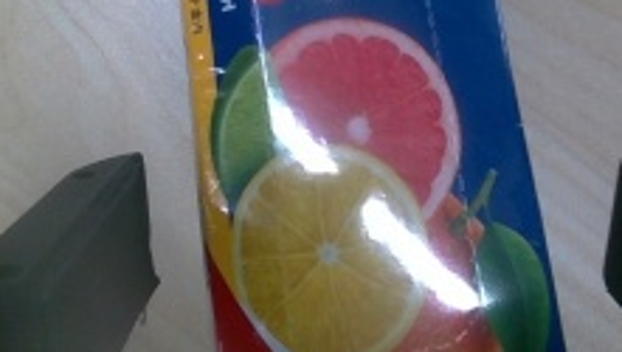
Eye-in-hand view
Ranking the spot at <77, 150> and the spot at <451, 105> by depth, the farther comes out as the spot at <77, 150>.
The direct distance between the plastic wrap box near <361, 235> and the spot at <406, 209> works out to 0.7cm.
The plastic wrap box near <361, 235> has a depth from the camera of 8.8cm.
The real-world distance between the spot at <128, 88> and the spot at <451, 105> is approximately 8.5cm.
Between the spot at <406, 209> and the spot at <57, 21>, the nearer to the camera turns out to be the spot at <406, 209>.
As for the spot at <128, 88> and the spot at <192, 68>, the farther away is the spot at <128, 88>.
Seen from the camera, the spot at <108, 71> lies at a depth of 14.5cm.
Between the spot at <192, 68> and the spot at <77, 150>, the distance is 6.3cm.
